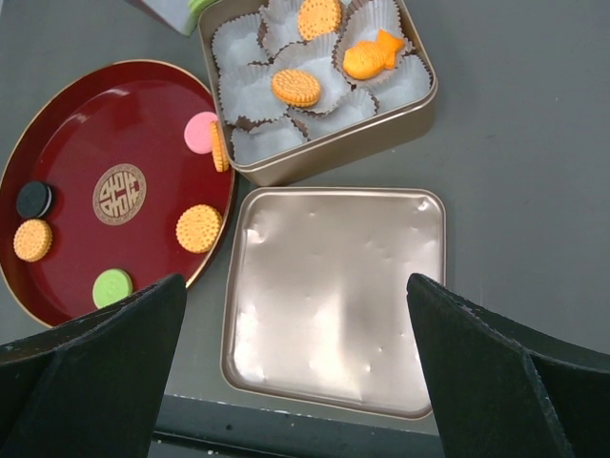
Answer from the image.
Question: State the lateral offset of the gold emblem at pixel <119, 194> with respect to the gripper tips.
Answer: 20.2 cm to the left.

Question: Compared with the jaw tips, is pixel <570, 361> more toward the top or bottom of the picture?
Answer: Bottom.

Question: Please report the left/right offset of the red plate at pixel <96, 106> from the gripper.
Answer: 24.9 cm to the left.

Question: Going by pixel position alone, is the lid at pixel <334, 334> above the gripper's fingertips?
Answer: No.

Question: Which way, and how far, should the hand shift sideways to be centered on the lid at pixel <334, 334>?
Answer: 2.9 cm to the right.

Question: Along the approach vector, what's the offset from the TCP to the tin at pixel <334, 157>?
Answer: About 18.5 cm.

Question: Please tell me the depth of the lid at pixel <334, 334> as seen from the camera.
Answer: About 32.3 cm.

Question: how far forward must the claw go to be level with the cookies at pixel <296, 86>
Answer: About 25.7 cm.

